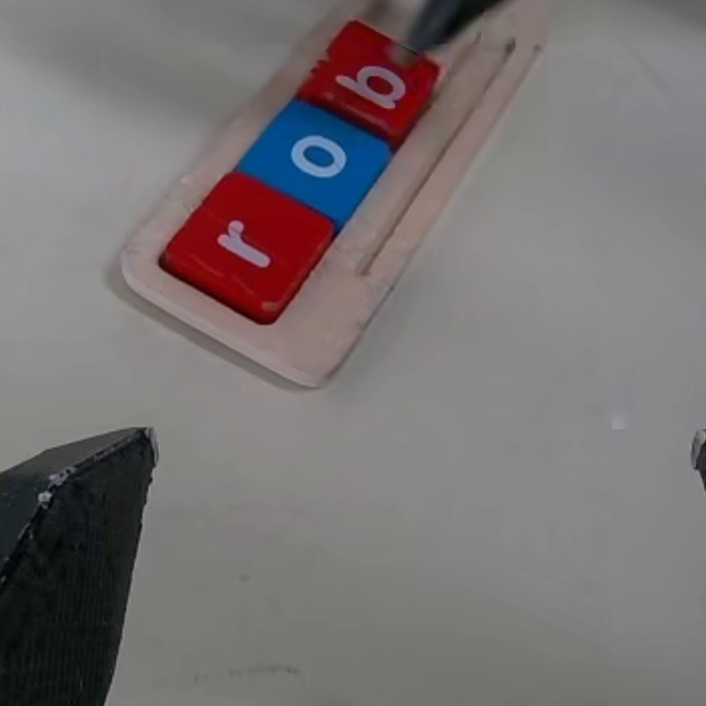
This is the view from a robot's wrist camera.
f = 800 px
Judging by the image, how wide do you think the blue block seen at column 321, row 161 is? Measure in cm.
Answer: 3.2 centimeters
In this image, is the red block seen at column 249, row 245 narrower than 1 centimeter? Reply YES or NO.
Answer: NO
Find the depth of the red block seen at column 249, row 245. Measure in cm.
Answer: 19.1 centimeters
The blue block seen at column 321, row 161 is how far from the camera? Measure in cm.
Answer: 20.6 centimeters
